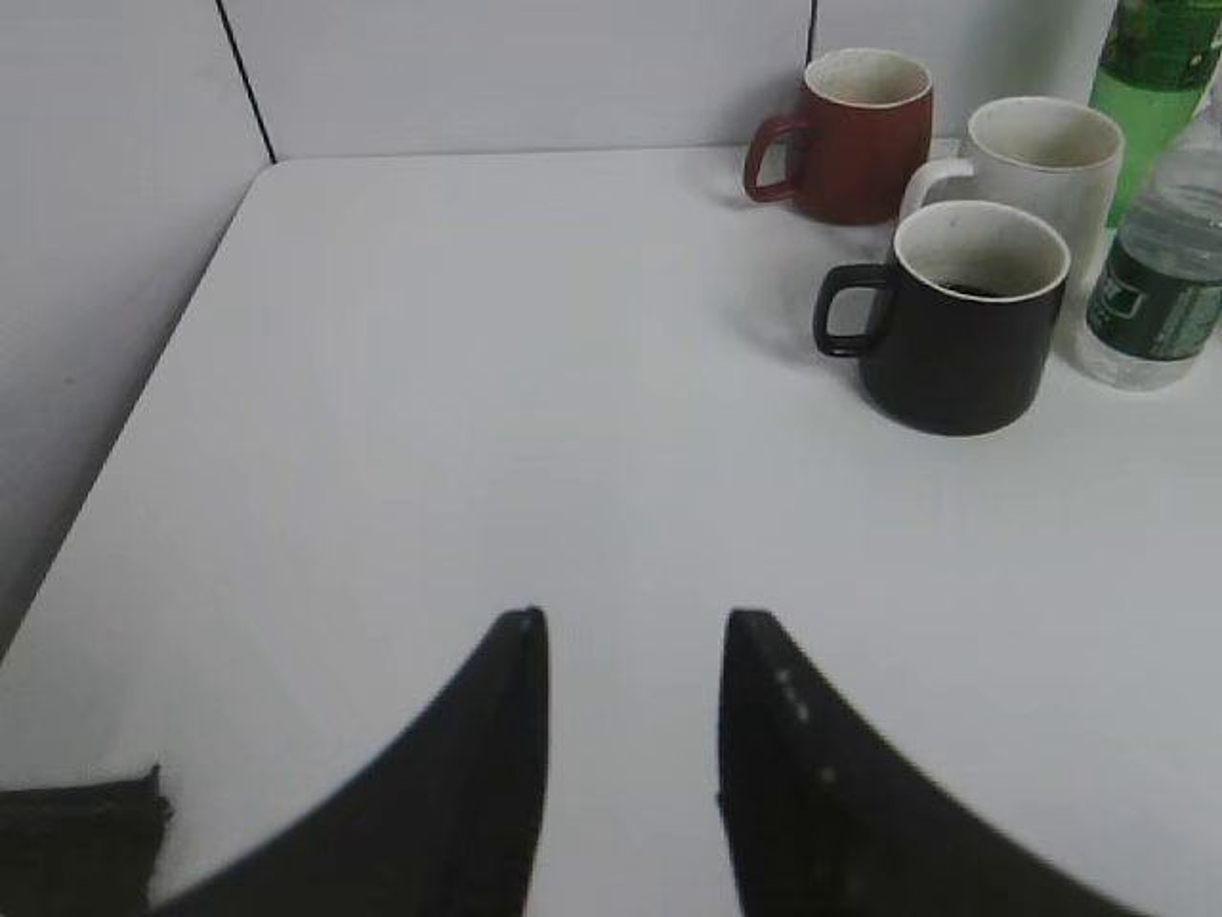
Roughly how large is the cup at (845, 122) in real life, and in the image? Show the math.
Real span ~ 11.2 cm
Opposite edges: (818, 218), (867, 50)
Span in pixels = sqrt((867 - 818)**2 + (218 - 50)**2) = 175 px
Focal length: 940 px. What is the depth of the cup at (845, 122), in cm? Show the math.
Distance from the camera = focal length * real span / span in pixels = 940 * 11.2 / 175 = 60.2 cm
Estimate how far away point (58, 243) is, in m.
0.526
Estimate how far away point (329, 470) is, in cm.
47.4
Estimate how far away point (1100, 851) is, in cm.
33.1
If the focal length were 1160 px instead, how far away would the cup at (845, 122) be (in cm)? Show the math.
Distance from the camera = focal length * real span / span in pixels = 1160 * 11.2 / 175 = 74.2 cm
